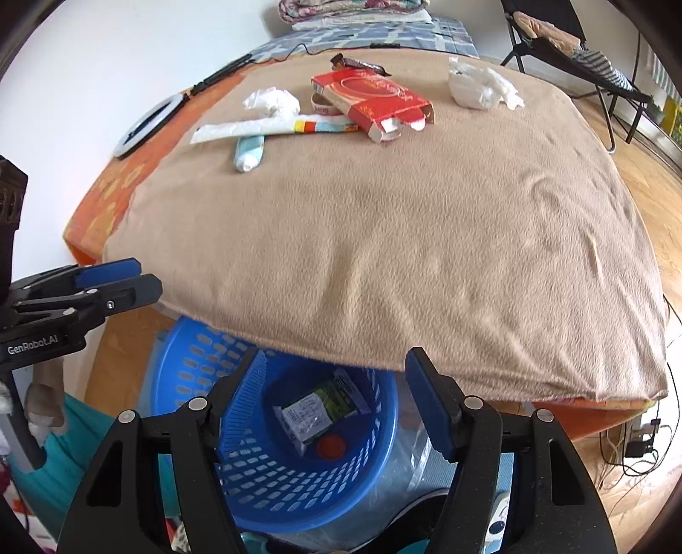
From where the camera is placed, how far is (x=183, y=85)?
25.63 inches

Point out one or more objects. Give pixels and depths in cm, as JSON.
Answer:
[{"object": "round blue perforated plastic basket", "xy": [273, 477], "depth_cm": 26.3}, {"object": "beige fleece blanket", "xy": [405, 239], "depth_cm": 17.1}, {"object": "dark brown snack wrapper", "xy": [358, 64], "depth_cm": 24.8}, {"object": "small orange plastic cap", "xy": [331, 446], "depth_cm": 36.1}, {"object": "green-and-white printed foil packet", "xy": [318, 411], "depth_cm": 38.2}]

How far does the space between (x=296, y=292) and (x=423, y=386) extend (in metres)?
0.105

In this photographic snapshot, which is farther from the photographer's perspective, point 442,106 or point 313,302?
point 442,106

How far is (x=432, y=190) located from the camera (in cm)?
18.2

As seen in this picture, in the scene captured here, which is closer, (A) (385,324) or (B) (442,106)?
(A) (385,324)

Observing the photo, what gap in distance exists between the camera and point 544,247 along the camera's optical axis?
14.8cm

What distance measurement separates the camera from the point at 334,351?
151 millimetres

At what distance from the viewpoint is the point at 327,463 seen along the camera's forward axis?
1.117ft

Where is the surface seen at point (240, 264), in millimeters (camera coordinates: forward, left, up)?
(190, 72, 14)

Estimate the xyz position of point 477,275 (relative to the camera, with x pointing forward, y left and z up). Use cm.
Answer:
(15.1, -9.1, 0.5)

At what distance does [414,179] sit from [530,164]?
0.130 metres

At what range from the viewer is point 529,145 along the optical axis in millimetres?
195

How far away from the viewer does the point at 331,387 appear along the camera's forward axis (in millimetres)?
401

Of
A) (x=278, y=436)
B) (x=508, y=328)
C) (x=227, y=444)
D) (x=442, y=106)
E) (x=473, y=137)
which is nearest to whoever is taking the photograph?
(x=227, y=444)

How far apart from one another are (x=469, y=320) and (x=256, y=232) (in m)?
0.167

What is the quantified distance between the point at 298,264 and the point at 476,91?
27.7cm

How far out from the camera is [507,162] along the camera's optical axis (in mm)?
185
